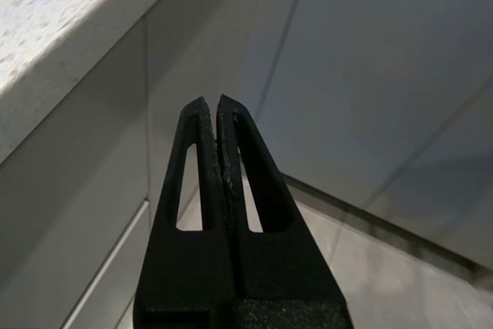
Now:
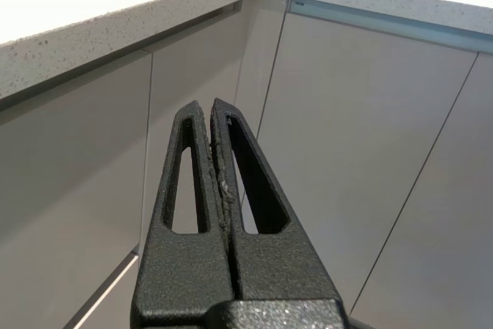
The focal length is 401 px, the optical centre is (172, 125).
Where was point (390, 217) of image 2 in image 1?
[425, 131]
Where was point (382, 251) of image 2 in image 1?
[409, 161]
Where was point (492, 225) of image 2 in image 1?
out of view
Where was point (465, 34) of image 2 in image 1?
out of view
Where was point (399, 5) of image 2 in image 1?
out of view
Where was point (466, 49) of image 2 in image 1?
out of view
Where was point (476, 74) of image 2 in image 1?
out of view
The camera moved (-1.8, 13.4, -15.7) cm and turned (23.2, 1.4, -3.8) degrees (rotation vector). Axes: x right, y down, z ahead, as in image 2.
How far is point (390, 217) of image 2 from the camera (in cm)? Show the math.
Match in image 1: (425, 131)
Lens distortion: small
Without the rotation = (425, 131) rotated by (-23.2, -1.4, 3.8) degrees = (430, 321)
Shift in y = 321 - 217 = 104 px
Pixels from centre = 321 - 125 = 196 px
Depth = (focal length × move down - pixels from centre × move ahead) / shift = (401 × 13.4 - 196 × (-15.7)) / 104 = (5373.4 - (-3077.2)) / 104 = 8450.6 / 104 = 81.3 cm
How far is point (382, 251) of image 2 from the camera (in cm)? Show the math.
Match in image 1: (409, 161)
Lens distortion: small
Without the rotation = (409, 161) rotated by (-23.2, -1.4, 3.8) degrees = (419, 358)
Shift in y = 358 - 251 = 107 px
Pixels from centre = 358 - 125 = 233 px
Depth = (focal length × move down - pixels from centre × move ahead) / shift = (401 × 13.4 - 233 × (-15.7)) / 107 = (5373.4 - (-3658.1)) / 107 = 9031.5 / 107 = 84.4 cm
